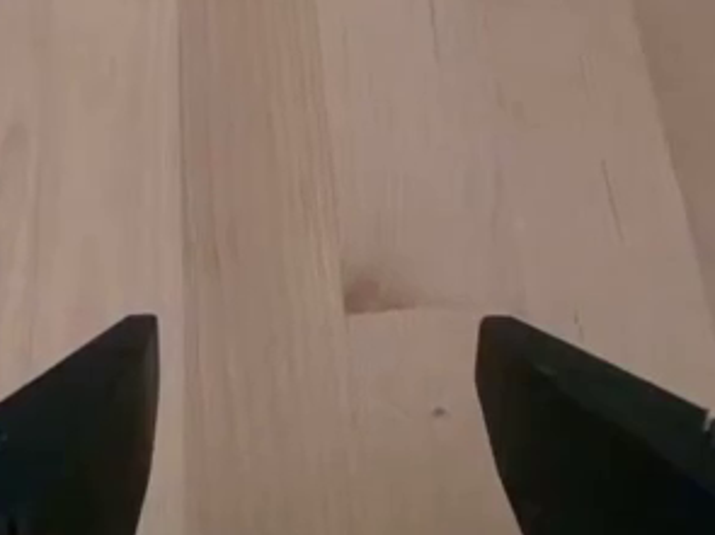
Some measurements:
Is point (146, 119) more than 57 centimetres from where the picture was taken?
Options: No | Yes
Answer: No
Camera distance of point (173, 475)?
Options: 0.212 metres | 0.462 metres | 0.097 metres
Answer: 0.212 metres
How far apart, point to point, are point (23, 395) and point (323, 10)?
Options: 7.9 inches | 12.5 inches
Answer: 7.9 inches
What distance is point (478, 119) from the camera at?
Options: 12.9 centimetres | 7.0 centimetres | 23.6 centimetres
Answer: 23.6 centimetres
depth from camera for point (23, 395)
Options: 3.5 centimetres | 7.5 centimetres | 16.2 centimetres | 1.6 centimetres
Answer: 7.5 centimetres
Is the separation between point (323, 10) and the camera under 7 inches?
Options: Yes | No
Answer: No
